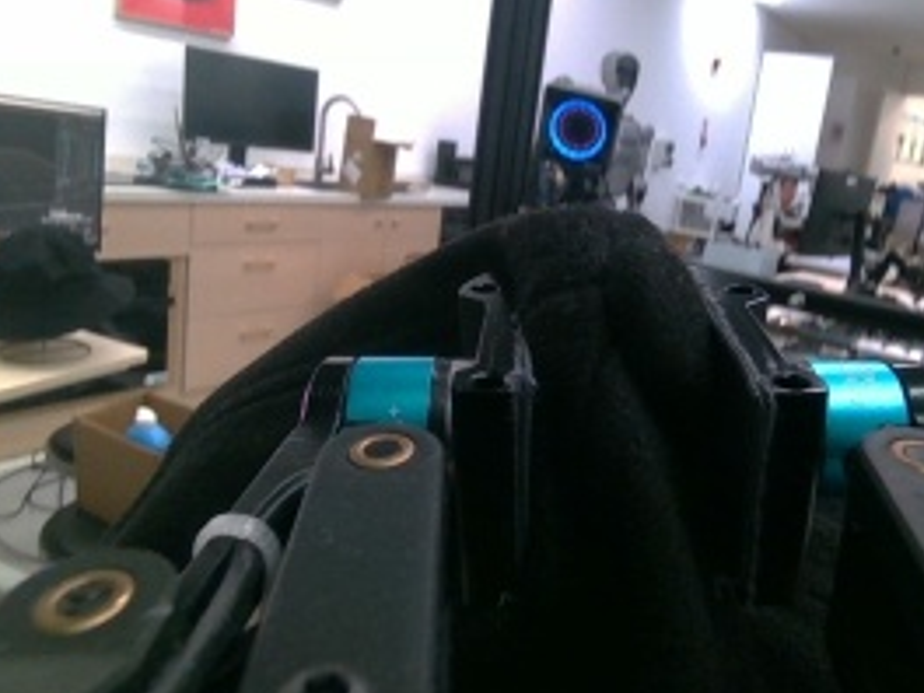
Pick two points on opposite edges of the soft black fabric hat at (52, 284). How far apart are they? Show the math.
True span ≈ 21.1 cm
Edge pixels: (52, 225), (52, 337)
Span in pixels = 337 - 225 = 112 px
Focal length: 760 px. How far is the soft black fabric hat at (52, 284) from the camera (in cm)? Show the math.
Depth = focal length × true span / span in pixels = 760 × 21.1 / 112 = 143.2 cm
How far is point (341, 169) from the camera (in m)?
3.401
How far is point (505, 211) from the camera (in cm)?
139.7
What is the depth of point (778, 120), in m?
6.017
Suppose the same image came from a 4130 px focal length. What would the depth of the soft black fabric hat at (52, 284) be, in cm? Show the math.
Depth = focal length × true span / span in pixels = 4130 × 21.1 / 112 = 778.1 cm
